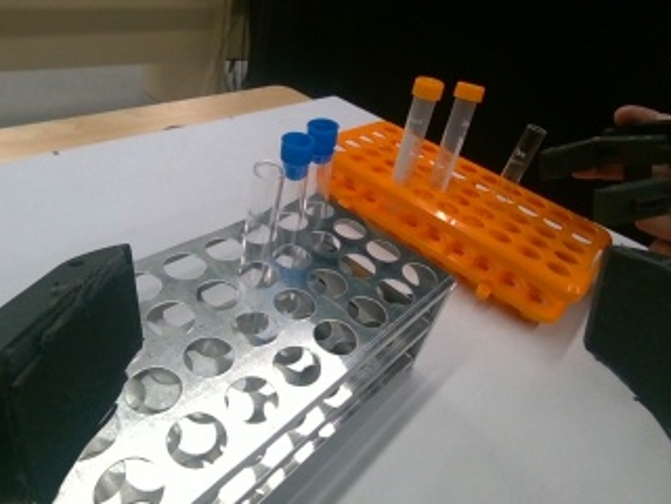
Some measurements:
Query: Is the surface at [472, 131] more remote from the camera than the surface at [66, 181]?
Result: Yes.
Query: As seen in the photo, which lies farther from the camera: the surface at [80, 219] or the surface at [315, 393]?
Result: surface at [80, 219]
Query: At what distance from the camera does the surface at [40, 227] appear, in centimeters?
Result: 30.5
Query: For this image, determine the depth of the surface at [468, 47]. Measure in centimeters.
Result: 114.2
Query: Say the depth of the surface at [328, 250]. Measure in centimeters.
Result: 23.7
